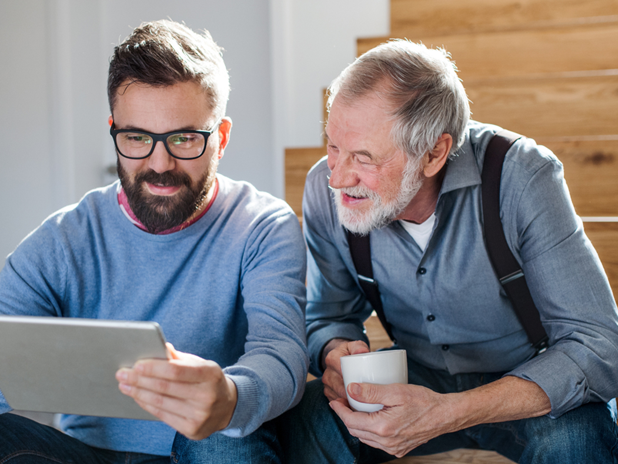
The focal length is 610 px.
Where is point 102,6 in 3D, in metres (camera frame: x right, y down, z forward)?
(-1.09, -1.19, 3.20)

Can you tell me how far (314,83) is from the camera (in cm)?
276

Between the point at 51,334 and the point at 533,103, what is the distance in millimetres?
1847

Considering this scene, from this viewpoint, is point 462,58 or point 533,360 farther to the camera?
point 462,58

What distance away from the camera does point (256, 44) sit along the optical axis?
3.04 metres

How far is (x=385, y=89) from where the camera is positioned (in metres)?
1.23

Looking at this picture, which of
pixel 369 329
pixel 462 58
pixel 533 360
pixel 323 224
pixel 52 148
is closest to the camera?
pixel 533 360

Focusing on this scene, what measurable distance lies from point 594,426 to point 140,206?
36.7 inches

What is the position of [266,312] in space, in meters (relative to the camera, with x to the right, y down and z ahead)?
(-0.08, 0.14, 1.09)

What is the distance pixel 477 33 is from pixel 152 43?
1.48 m

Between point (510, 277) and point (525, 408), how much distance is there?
277 mm

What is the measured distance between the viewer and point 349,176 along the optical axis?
4.09 feet

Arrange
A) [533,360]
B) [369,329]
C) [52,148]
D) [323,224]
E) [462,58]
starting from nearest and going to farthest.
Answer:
[533,360], [323,224], [369,329], [462,58], [52,148]

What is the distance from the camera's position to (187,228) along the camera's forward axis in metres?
1.26

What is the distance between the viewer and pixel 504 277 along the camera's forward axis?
1266mm

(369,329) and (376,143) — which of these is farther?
(369,329)

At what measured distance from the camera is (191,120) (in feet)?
3.91

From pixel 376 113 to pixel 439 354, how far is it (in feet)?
1.79

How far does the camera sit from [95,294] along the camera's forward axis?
1.25 metres

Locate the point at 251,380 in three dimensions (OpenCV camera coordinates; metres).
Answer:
(-0.09, 0.22, 0.92)

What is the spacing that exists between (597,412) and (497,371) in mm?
263

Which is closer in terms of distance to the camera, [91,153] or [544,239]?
[544,239]

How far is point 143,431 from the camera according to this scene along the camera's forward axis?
1209 millimetres
